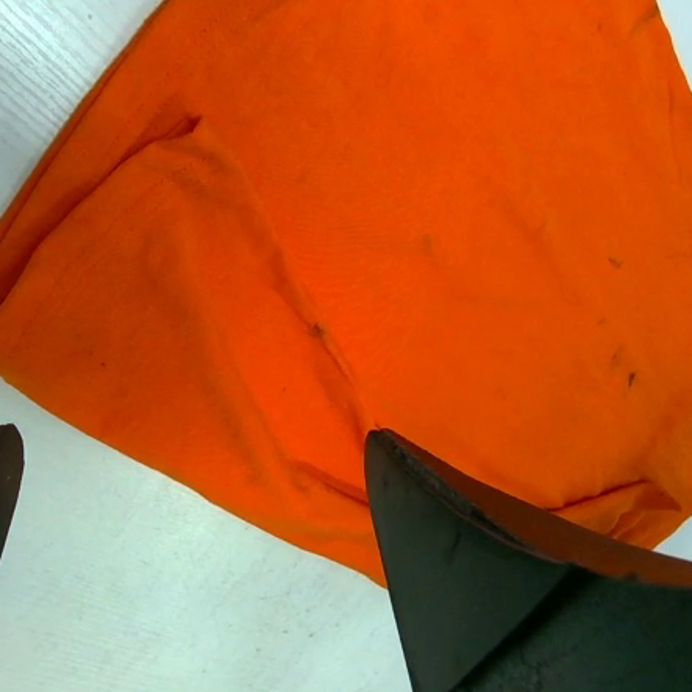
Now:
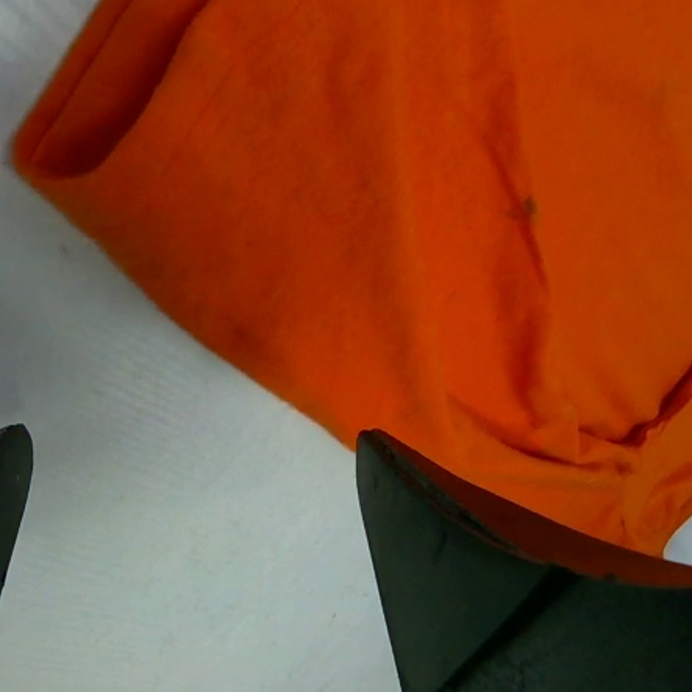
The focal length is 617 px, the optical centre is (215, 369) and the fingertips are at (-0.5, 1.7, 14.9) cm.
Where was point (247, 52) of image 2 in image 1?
[77, 258]
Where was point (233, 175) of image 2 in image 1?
[81, 325]
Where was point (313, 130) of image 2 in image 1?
[133, 295]
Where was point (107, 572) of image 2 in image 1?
[45, 598]
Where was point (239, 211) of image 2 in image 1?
[90, 346]
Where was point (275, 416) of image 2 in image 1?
[162, 482]
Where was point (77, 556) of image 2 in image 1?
[19, 584]
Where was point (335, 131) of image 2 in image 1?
[150, 294]
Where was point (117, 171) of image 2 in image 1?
out of view
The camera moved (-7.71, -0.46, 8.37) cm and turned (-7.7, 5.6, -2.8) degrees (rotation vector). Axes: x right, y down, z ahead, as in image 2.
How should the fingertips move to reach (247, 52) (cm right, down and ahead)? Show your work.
In image 1: (77, 258)
Lens distortion: small
With the camera's turn undone = (77, 258) rotated by (7.7, -5.6, 2.8) degrees = (14, 157)
Disparity in x = 14 - 247 = -233 px
Pixels from centre = 14 - 215 = -201 px
Depth = (focal length × move right - pixels from centre × move ahead) / disparity = (617 × (-7.71) - (-201) × 8.37) / (-233) = (-4757.07 - (-1682.37)) / (-233) = -3074.7 / (-233) = 13.2 cm
Right of the camera = (x - centre x) × depth / focal length = (247 - 215) × 13.2 / 617 = 0.7 cm
Down from the camera = (y - centre y) × depth / focal length = (52 - 369) × 13.2 / 617 = -6.8 cm
Offset = (right, down, depth) - fingertips = (0.7, -6.8, 13.2) - (-0.5, 1.7, 14.9) = (1.2, -8.5, -1.7) cm
Between the fingers? no
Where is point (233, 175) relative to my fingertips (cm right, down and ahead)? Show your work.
In image 1: (81, 325)
Lens distortion: small
With the camera's turn undone = (81, 325) rotated by (7.7, -5.6, 2.8) degrees = (17, 230)
Disparity in x = 17 - 233 = -216 px
Pixels from centre = 17 - 215 = -198 px
Depth = (focal length × move right - pixels from centre × move ahead) / disparity = (617 × (-7.71) - (-198) × 8.37) / (-216) = (-4757.07 - (-1657.26)) / (-216) = -3099.81 / (-216) = 14.4 cm
Right of the camera = (x - centre x) × depth / focal length = (233 - 215) × 14.4 / 617 = 0.4 cm
Down from the camera = (y - centre y) × depth / focal length = (175 - 369) × 14.4 / 617 = -4.5 cm
Offset = (right, down, depth) - fingertips = (0.4, -4.5, 14.4) - (-0.5, 1.7, 14.9) = (0.9, -6.2, -0.5) cm
Between the fingers? no
